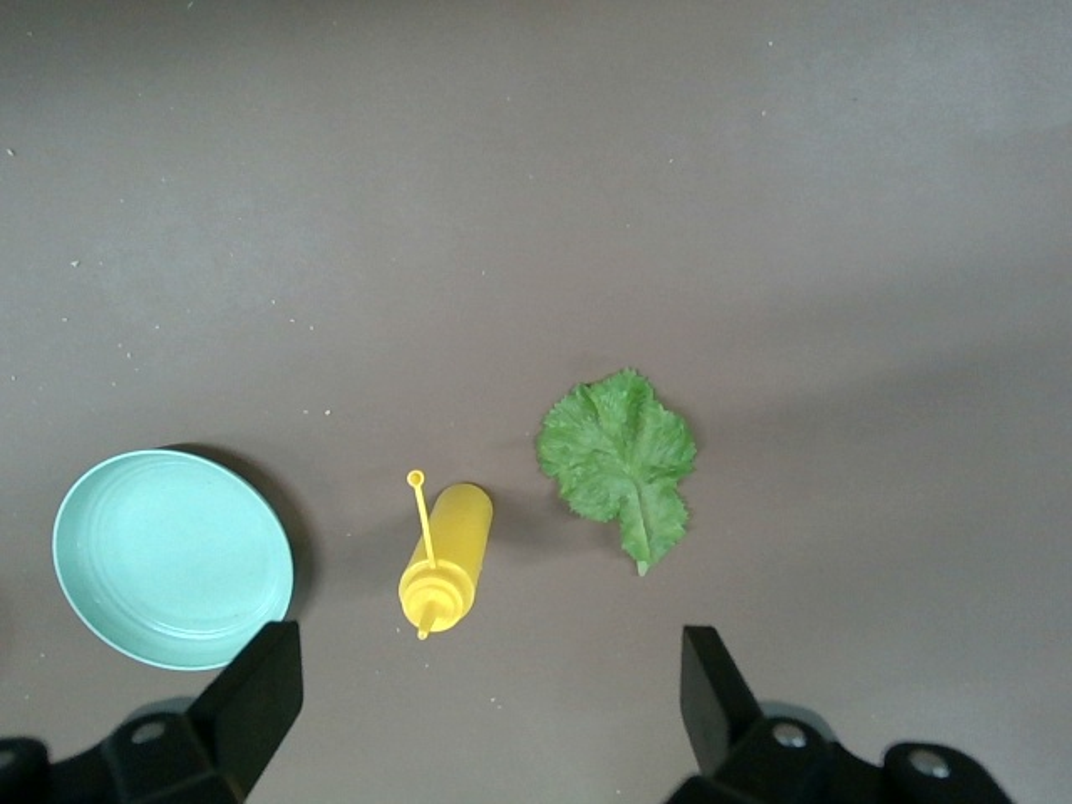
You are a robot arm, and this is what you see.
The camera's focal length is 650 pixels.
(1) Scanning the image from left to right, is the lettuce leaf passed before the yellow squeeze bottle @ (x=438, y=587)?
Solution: No.
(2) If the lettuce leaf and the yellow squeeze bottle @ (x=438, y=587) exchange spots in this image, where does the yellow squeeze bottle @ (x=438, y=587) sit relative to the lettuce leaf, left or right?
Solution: Right.
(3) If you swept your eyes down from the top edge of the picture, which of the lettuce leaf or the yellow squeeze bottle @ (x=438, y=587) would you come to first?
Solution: The lettuce leaf.
